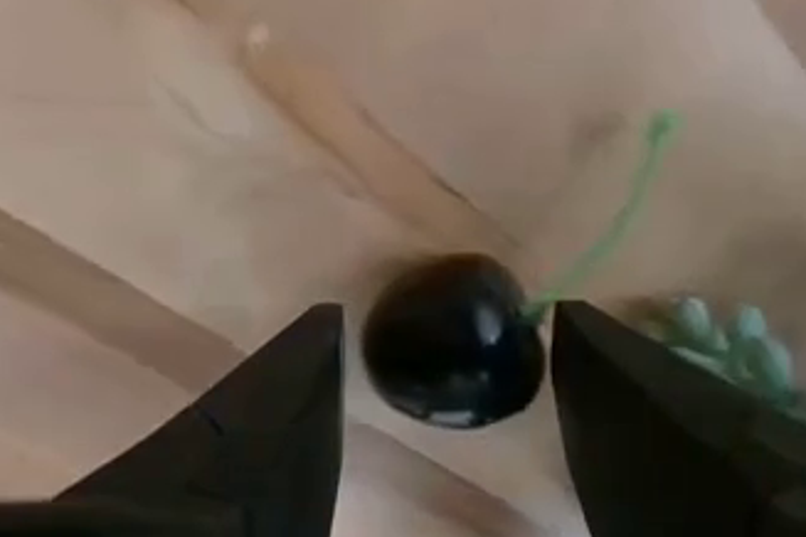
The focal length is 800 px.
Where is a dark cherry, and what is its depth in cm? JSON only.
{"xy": [447, 341], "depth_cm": 11.2}
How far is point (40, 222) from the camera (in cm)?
11.2
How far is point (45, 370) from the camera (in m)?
0.126
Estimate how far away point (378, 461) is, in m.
0.150
